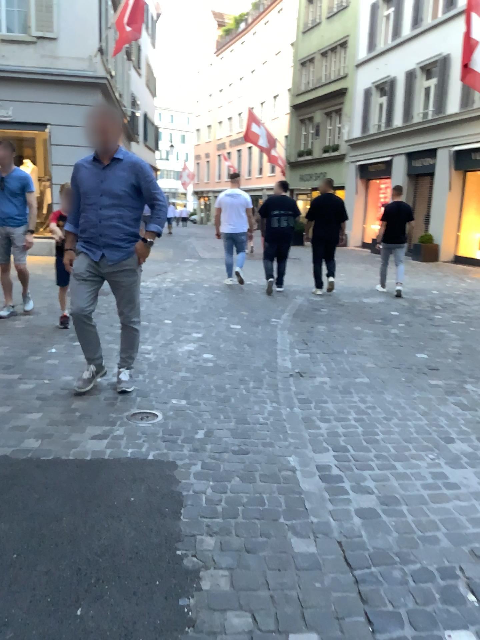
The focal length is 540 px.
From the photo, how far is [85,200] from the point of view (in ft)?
10.8

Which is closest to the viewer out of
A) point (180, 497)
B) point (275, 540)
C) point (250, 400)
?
point (275, 540)

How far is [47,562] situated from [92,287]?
6.28 ft

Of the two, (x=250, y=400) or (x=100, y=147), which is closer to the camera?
(x=100, y=147)

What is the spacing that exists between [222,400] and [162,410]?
0.44 m

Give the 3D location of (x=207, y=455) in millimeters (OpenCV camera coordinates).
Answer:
(-160, 723, 2732)

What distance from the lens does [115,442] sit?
279 centimetres

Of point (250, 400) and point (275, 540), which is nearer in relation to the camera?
point (275, 540)

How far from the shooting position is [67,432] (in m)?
2.88

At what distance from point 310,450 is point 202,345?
2.15 meters

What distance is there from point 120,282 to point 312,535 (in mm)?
1969

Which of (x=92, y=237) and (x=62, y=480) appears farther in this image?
(x=92, y=237)

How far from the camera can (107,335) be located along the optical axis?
487cm

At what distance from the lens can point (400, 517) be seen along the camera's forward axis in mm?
2232

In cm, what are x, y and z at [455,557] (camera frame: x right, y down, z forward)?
(80, 91, 199)

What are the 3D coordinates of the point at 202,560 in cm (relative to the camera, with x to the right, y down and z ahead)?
(-13, 88, 192)

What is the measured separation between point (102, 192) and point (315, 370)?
7.09ft

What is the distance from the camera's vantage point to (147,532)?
204 centimetres

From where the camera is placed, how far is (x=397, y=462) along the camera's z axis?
2730 millimetres

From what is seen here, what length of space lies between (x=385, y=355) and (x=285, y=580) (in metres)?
3.25

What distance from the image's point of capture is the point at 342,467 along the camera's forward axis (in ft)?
8.78

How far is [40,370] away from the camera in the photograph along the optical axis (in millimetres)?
3875

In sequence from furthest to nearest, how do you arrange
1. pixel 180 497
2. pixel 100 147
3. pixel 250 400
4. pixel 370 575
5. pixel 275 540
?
1. pixel 250 400
2. pixel 100 147
3. pixel 180 497
4. pixel 275 540
5. pixel 370 575
